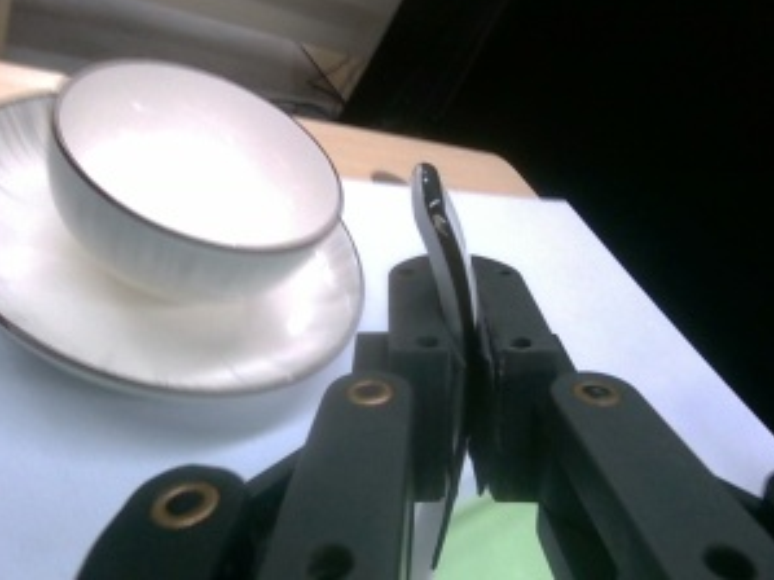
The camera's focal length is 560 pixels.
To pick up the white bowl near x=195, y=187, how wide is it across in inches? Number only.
3.9
